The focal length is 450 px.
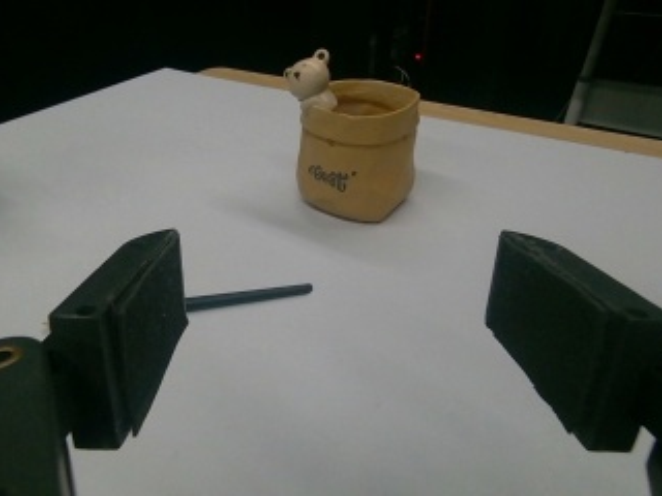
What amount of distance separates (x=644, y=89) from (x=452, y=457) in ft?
5.48

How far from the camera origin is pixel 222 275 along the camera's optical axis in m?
0.28

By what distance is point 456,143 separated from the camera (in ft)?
1.38

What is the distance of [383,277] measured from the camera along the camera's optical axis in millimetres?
270

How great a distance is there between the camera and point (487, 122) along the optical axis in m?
0.51

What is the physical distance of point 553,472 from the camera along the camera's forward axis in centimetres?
17.7

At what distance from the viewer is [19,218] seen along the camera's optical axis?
336 mm

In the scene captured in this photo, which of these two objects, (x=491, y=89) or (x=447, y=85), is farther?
(x=447, y=85)

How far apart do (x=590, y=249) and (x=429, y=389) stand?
0.15m

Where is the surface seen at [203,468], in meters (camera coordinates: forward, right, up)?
(0.179, -0.052, -0.090)

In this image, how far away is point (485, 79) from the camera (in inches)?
67.53

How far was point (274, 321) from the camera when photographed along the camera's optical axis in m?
0.24

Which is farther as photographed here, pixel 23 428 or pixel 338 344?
pixel 338 344

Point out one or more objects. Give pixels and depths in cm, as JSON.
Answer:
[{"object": "pot", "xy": [358, 151], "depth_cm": 28.3}, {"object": "pencil", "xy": [247, 298], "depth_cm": 25.4}, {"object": "bear", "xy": [309, 79], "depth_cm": 27.9}]

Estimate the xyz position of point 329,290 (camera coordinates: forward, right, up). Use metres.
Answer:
(0.263, -0.001, -0.025)

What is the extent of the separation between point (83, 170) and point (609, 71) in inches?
64.28

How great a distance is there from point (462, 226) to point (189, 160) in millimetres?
250

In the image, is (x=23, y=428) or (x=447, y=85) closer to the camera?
(x=23, y=428)
